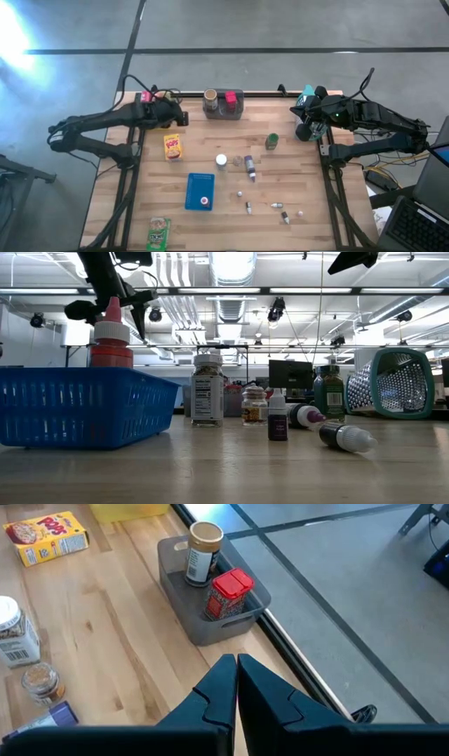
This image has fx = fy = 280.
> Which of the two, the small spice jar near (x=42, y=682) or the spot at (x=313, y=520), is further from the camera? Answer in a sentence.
The farther one is the spot at (x=313, y=520).
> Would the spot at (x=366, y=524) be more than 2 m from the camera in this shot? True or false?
true
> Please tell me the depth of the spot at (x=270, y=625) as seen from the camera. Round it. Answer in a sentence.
It's about 0.5 m away.
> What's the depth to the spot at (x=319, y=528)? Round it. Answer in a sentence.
The camera is 2.5 m from the spot at (x=319, y=528).
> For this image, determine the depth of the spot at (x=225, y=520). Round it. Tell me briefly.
Roughly 2.2 m from the viewpoint.
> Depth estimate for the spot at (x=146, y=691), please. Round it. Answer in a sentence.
It's 0.4 m away.
